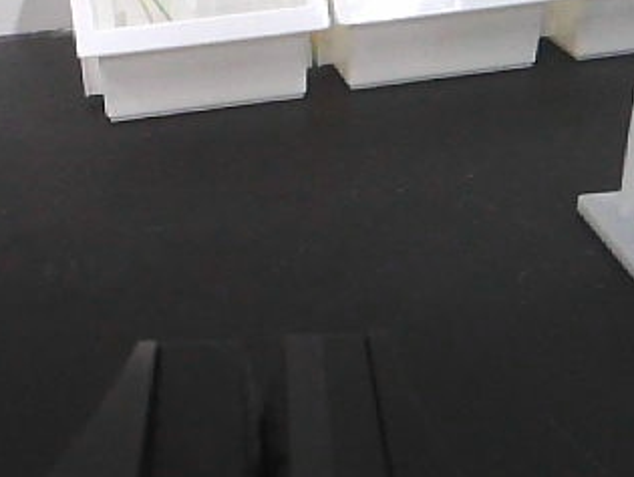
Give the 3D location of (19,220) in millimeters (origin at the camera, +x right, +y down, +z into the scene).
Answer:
(-161, -10, 528)

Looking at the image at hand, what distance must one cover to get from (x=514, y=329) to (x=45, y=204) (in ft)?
0.87

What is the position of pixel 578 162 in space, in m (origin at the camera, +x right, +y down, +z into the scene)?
(0.146, -0.043, 0.560)

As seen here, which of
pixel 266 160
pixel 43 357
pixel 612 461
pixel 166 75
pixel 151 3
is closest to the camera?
pixel 612 461

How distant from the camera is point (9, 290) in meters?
0.47

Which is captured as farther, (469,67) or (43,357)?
(469,67)

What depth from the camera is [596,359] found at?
41.1 cm

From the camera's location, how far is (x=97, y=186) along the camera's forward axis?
0.56 meters

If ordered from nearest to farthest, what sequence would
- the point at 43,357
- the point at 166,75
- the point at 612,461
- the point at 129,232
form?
the point at 612,461 < the point at 43,357 < the point at 129,232 < the point at 166,75

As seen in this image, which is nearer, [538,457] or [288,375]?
[288,375]

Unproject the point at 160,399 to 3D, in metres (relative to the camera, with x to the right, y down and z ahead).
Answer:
(-0.016, 0.016, 0.102)

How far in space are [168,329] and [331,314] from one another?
0.07m

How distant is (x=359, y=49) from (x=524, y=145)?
0.432 ft

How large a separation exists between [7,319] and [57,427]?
0.274ft

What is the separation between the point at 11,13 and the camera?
79.2cm

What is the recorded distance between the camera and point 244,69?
62.9cm

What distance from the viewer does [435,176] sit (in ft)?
1.81

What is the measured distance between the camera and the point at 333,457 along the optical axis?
0.09 m

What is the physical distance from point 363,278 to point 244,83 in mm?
218

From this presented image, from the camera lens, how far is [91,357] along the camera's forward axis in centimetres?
42.2

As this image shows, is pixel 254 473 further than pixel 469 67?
No

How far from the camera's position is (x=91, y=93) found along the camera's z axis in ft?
2.20

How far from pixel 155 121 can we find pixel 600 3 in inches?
12.00
